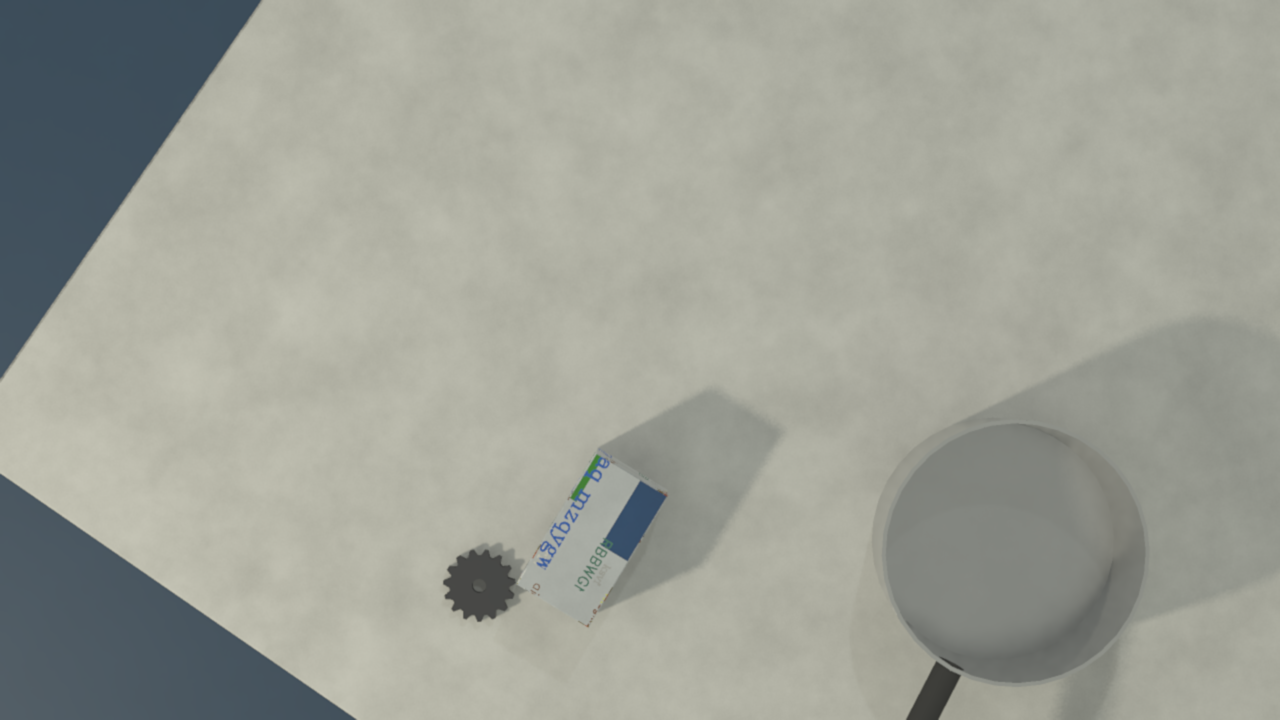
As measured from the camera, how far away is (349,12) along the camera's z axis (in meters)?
2.020

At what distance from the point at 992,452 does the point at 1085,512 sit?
87 millimetres

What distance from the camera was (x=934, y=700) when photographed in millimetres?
1909

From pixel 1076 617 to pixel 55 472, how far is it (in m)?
0.815

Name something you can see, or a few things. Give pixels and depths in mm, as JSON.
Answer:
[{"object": "box", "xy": [593, 537], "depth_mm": 1947}]

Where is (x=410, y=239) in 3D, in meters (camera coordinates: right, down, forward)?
(-0.181, -0.095, 2.023)

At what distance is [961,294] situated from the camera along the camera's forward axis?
6.640 feet

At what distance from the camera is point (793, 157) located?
2022 mm

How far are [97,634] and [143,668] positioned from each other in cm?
5.9

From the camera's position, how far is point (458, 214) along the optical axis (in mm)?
2023

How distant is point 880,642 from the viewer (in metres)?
2.028

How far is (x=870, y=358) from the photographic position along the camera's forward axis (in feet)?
6.642

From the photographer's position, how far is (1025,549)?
2.023 metres

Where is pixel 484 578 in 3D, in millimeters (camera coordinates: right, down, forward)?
(-122, 172, 2017)

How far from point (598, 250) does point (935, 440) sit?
305 mm
